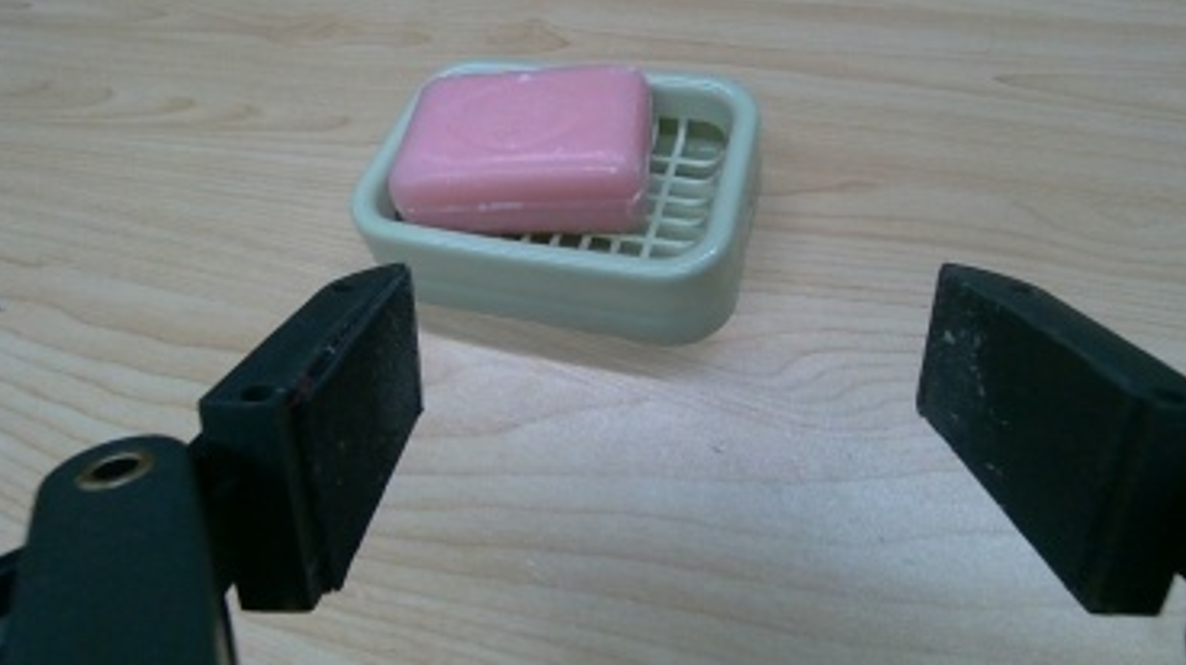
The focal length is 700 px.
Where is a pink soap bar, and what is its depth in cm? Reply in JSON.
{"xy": [525, 142], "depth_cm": 20.7}
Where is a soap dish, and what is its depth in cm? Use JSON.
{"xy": [641, 287], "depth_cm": 19.4}
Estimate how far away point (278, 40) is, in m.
0.340
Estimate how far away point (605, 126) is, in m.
0.207
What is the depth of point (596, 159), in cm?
20.1
